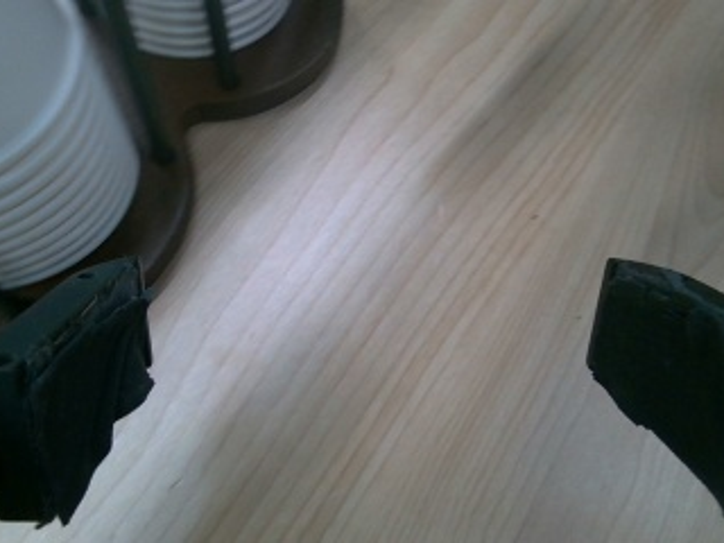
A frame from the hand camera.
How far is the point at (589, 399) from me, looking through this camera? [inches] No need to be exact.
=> ~6 in
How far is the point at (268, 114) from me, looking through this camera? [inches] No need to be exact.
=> ~7 in
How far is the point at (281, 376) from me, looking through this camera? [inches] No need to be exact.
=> ~6 in
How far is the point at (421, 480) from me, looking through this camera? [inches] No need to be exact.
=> ~6 in
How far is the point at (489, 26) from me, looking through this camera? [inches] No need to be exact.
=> ~9 in
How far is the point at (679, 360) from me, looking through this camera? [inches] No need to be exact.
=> ~3 in
